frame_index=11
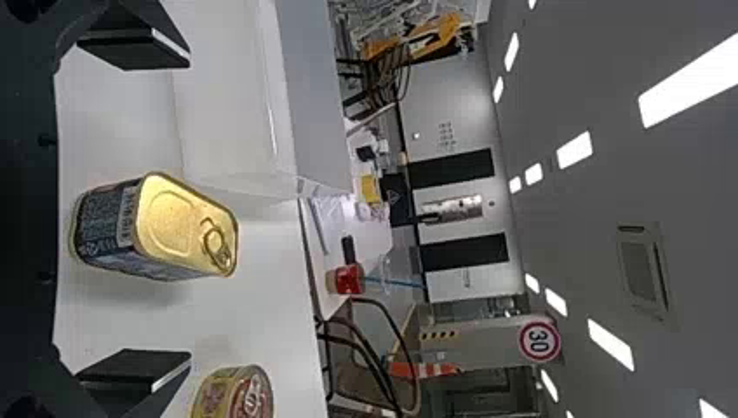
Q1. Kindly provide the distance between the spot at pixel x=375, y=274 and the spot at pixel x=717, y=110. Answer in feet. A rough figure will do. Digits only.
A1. 9

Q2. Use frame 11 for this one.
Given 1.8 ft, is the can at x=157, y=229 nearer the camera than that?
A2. yes

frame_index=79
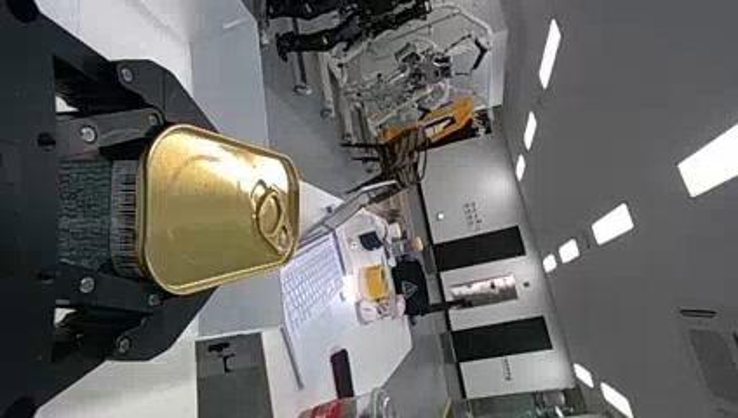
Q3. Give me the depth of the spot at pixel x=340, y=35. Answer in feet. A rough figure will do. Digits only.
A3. 9

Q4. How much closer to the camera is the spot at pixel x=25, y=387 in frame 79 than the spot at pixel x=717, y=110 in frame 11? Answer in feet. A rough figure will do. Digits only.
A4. 8

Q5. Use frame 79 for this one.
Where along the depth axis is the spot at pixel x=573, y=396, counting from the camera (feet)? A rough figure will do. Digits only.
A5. 22

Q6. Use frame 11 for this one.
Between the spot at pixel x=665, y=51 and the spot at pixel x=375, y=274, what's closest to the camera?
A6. spot at pixel x=375, y=274

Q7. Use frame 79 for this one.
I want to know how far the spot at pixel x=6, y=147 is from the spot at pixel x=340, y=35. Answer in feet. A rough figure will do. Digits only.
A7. 10

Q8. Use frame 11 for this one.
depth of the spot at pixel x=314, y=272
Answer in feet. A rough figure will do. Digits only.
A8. 3

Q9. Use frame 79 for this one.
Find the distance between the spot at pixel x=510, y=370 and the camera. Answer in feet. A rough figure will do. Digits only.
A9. 23

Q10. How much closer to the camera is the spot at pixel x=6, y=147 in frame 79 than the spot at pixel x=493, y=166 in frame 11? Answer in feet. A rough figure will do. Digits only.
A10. 24

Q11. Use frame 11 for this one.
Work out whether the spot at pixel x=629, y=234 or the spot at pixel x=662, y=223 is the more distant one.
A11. spot at pixel x=629, y=234

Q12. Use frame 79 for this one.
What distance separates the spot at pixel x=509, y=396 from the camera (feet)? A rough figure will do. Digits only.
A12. 23

